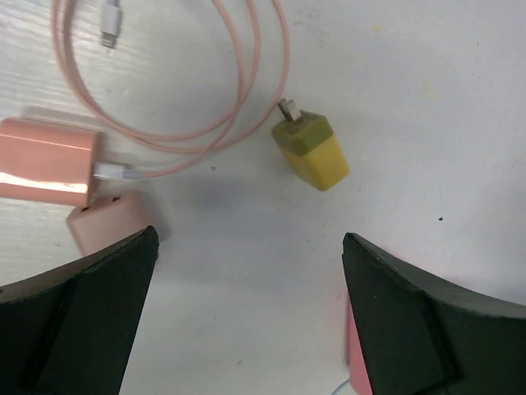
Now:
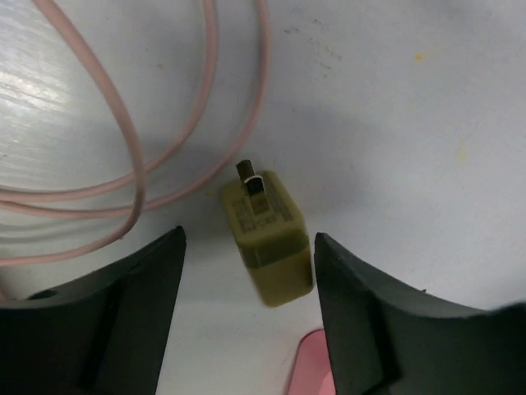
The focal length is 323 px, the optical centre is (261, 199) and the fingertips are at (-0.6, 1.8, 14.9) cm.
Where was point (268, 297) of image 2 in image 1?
[319, 181]
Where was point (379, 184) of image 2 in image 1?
[375, 119]
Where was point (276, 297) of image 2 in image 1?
[325, 180]
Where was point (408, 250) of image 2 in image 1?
[414, 177]
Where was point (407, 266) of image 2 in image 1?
[418, 192]
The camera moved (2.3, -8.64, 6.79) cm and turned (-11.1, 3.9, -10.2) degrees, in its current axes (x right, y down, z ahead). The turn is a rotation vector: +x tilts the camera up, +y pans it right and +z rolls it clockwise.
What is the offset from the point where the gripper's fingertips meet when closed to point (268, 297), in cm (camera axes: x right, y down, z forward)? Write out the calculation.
Match in image 1: (319, 181)
Lens distortion: small
With the camera's turn undone = (319, 181) rotated by (11.1, -3.9, 10.2) degrees = (306, 127)
Parallax in y = 127 − 297 = -170 px
Pixels from centre = 127 − 199 = -72 px
Depth = (focal length × move down − pixels from centre × move ahead) / parallax = (323 × (-8.64) − (-72) × 6.79) / (-170) = (-2790.72 − (-488.88)) / (-170) = -2301.84 / (-170) = 13.5 cm
Right of the camera = (x − centre x) × depth / focal length = (268 − 261) × 13.5 / 323 = 0.3 cm
Down from the camera = (y − centre y) × depth / focal length = (297 − 199) × 13.5 / 323 = 4.1 cm
Offset = (right, down, depth) − fingertips = (0.3, 4.1, 13.5) − (-0.6, 1.8, 14.9) = (0.9, 2.3, -1.4) cm
Between the fingers? maybe
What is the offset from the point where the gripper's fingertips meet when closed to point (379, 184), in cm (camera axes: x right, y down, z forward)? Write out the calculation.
Match in image 1: (375, 119)
Lens distortion: small
With the camera's turn undone = (375, 119) rotated by (11.1, -3.9, 10.2) degrees = (376, 73)
Parallax in y = 73 − 184 = -111 px
Pixels from centre = 73 − 199 = -126 px
Depth = (focal length × move down − pixels from centre × move ahead) / parallax = (323 × (-8.64) − (-126) × 6.79) / (-111) = (-2790.72 − (-855.54)) / (-111) = -1935.18 / (-111) = 17.4 cm
Right of the camera = (x − centre x) × depth / focal length = (379 − 261) × 17.4 / 323 = 6.4 cm
Down from the camera = (y − centre y) × depth / focal length = (184 − 199) × 17.4 / 323 = -0.8 cm
Offset = (right, down, depth) − fingertips = (6.4, -0.8, 17.4) − (-0.6, 1.8, 14.9) = (7.0, -2.6, 2.5) cm
Between the fingers? no
